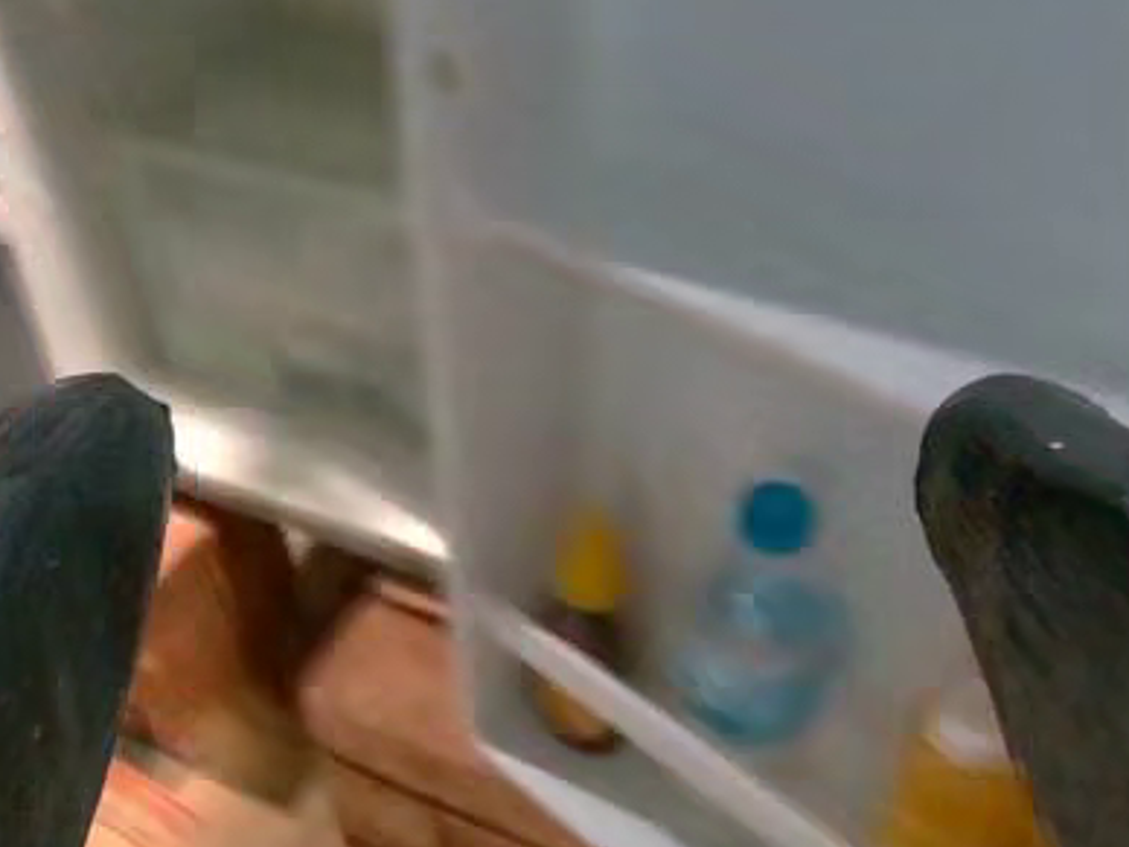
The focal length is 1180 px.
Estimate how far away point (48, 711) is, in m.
0.073
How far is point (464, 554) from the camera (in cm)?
55.2
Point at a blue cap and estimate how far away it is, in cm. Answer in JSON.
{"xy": [781, 513], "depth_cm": 46.6}
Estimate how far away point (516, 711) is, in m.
0.610
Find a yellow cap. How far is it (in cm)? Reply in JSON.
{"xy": [595, 577], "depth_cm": 55.9}
